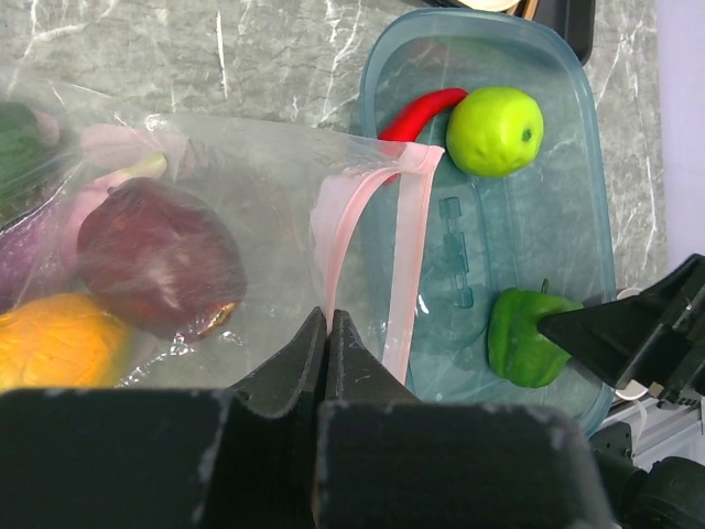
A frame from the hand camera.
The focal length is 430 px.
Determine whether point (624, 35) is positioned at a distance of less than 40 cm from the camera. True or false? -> false
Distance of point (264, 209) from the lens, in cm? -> 31.3 cm
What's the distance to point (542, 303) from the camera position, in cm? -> 37.8 cm
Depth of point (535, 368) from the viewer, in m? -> 0.377 m
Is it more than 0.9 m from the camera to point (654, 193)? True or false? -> false
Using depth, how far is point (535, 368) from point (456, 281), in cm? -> 10.3 cm
